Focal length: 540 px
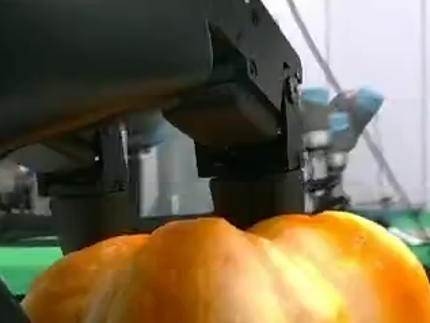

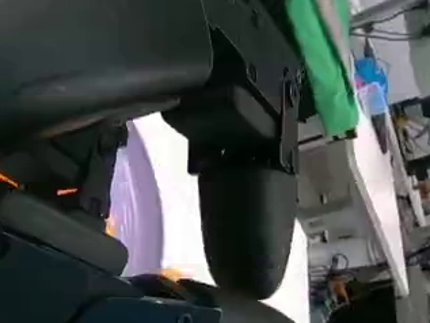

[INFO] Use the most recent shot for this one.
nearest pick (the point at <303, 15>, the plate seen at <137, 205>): the plate seen at <137, 205>
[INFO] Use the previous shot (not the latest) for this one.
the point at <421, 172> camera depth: 2.16 metres
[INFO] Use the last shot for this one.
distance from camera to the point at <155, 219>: 0.44 metres
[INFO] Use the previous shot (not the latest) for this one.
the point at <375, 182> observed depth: 2.08 metres
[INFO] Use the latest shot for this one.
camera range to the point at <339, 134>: 1.09 metres
